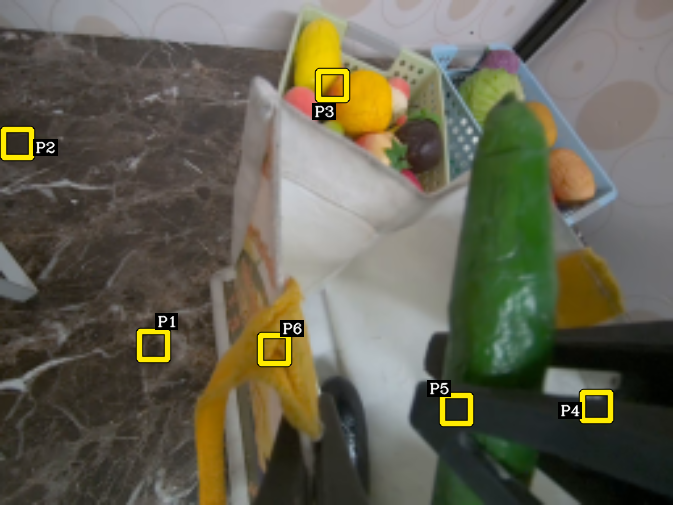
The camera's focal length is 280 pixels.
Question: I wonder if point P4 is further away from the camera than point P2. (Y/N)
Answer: N

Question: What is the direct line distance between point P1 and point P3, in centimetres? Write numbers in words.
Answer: Thirty-two centimetres

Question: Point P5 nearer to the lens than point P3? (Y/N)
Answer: Y

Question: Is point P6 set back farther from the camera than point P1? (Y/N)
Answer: N

